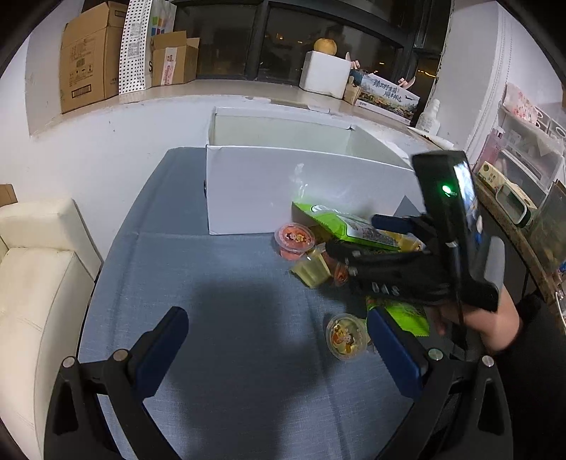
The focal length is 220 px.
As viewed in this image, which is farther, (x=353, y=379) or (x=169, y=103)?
(x=169, y=103)

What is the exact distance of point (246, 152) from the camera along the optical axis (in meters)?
0.195

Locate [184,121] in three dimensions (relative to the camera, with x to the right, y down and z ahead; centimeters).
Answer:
(-21.3, -27.7, 39.9)

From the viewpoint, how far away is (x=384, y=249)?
0.241 m

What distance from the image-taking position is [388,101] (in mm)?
652

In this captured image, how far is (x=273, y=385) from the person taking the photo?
0.526 ft

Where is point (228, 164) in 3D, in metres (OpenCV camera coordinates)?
(-0.050, -0.080, 0.200)

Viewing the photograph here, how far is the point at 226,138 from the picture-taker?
363mm

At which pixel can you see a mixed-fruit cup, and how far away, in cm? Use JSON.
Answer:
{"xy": [347, 336], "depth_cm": 18.1}

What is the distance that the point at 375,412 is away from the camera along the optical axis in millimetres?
147

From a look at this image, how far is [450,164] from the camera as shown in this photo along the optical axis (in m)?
0.091

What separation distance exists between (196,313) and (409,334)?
7.20 inches

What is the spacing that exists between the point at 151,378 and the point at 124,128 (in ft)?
1.811

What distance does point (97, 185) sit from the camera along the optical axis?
0.450 m

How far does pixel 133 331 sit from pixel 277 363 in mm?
141

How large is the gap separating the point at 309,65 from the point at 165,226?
2.565 ft

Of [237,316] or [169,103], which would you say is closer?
[237,316]

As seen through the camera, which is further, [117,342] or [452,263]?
[117,342]
